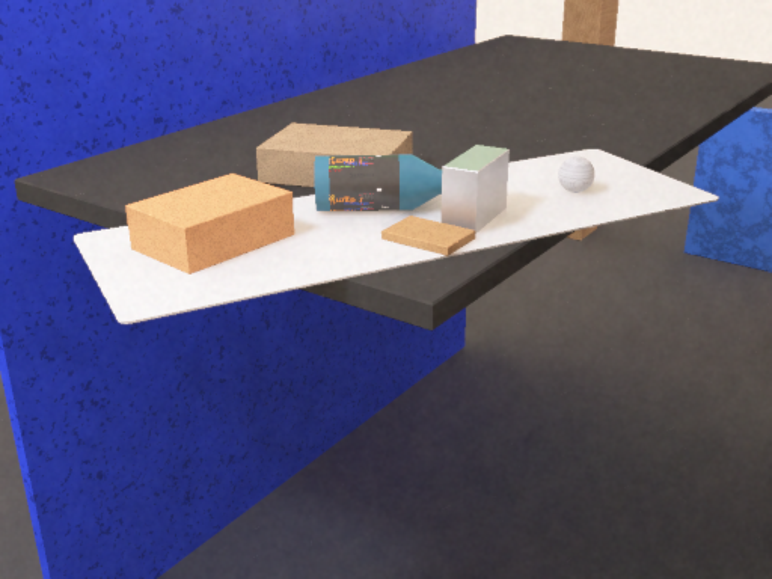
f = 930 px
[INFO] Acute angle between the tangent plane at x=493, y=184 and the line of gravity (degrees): 0
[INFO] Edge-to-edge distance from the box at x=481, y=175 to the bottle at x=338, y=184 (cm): 0.6
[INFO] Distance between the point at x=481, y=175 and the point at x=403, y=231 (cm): 9.5
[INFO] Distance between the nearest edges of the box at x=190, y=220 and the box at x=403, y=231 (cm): 8.8
